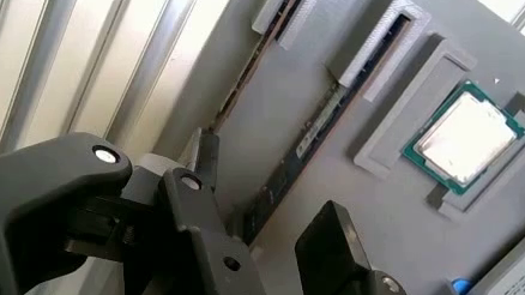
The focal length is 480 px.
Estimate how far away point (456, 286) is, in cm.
24.1
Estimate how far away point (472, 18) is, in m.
0.181
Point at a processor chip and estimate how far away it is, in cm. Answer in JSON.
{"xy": [469, 131], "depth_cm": 19.0}
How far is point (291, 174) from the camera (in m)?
0.191
